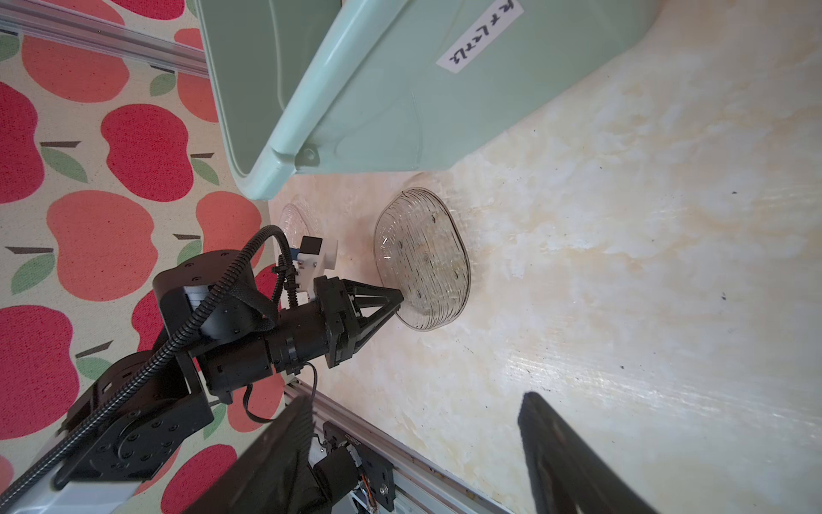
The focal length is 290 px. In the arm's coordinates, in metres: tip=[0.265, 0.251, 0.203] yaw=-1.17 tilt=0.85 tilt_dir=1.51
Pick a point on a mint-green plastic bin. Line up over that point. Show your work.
Mint-green plastic bin: pixel (301, 45)
Where the gripper would land: (583, 291)
Offset right in the image ~ -0.195 m
Offset up in the image ~ 0.191 m
Image right, in the arm's axes = (cos(yaw), sin(yaw)) = (cos(-1.17), sin(-1.17)) = (0.390, -0.921)
Image up, in the arm's axes = (-sin(yaw), cos(yaw)) = (0.921, 0.390)
Move = offset right * image right + offset up * image up = -0.195 * (0.390, -0.921) + 0.191 * (0.921, 0.390) = (0.100, 0.254) m
Target = tip + move = (0.265, 0.251) + (0.100, 0.254) = (0.365, 0.505) m
Distance to move = sqrt(0.100**2 + 0.254**2) = 0.273 m
Lined up already (within 0.02 m)? 0.273 >= 0.02, so no
